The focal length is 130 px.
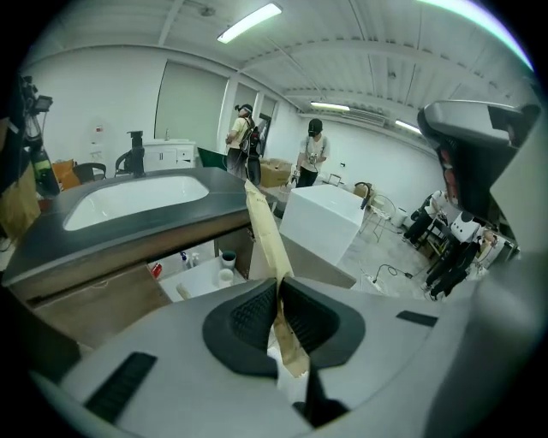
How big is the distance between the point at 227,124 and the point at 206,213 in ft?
12.165

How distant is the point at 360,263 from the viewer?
4.830ft

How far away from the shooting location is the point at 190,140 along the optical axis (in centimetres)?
251.3

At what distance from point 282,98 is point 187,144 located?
3634 mm

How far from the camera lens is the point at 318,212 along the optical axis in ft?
3.812

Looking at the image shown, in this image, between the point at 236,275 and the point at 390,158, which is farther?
the point at 390,158

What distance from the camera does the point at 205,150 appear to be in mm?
2318

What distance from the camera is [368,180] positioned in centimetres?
384.9

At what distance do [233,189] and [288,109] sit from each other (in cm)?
528.3

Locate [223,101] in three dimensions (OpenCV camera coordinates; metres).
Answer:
(-1.329, -2.942, 2.505)

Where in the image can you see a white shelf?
[201, 272]

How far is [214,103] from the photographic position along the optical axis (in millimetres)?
2400

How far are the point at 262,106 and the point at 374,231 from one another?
4.805m

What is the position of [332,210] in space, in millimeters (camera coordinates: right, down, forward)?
(505, -58, 1085)

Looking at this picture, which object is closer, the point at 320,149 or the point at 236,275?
the point at 236,275

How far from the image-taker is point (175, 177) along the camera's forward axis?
1.520 ft

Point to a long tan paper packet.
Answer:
(262,227)

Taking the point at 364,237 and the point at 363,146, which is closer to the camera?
the point at 364,237

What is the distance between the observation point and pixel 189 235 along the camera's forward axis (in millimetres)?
265
